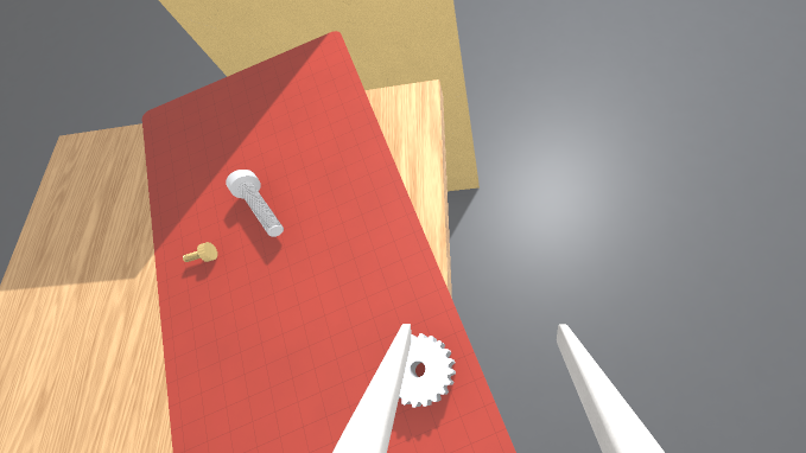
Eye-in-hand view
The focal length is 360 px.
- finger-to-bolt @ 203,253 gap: 34cm
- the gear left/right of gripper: Left
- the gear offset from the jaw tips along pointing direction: 10cm
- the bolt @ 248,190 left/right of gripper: Left
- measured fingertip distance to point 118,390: 40cm
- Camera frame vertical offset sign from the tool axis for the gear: Down
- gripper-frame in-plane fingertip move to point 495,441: 2cm right; 15cm down
